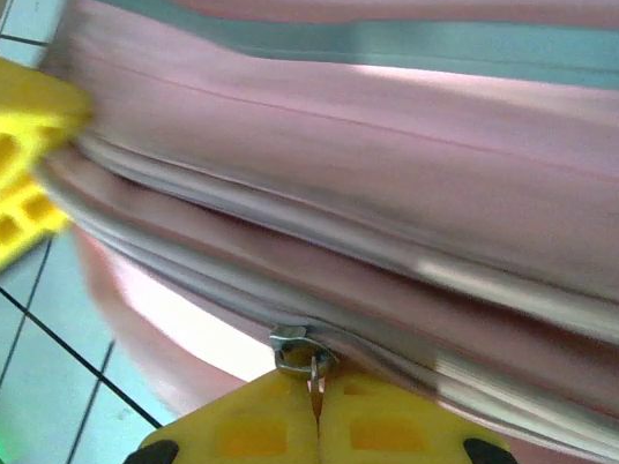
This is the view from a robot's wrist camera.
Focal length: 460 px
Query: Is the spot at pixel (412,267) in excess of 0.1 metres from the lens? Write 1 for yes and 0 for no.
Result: 0
